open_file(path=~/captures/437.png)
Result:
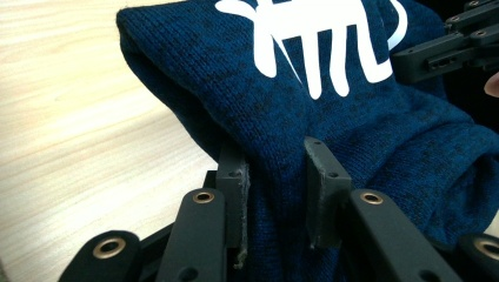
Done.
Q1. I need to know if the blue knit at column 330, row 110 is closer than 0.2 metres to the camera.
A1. Yes

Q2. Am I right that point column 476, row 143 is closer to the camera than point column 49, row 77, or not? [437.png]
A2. Yes

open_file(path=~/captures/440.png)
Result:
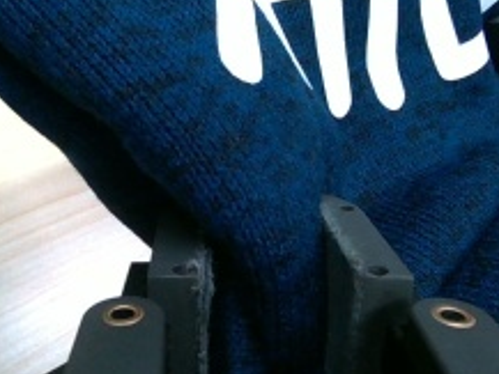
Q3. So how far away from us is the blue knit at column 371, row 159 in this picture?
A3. 0.119 metres

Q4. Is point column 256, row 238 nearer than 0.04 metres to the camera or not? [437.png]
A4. No

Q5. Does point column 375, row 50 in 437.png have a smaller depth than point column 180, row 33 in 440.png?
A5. No

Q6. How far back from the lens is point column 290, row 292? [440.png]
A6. 0.087 metres

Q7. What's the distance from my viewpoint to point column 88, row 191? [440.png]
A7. 0.322 metres

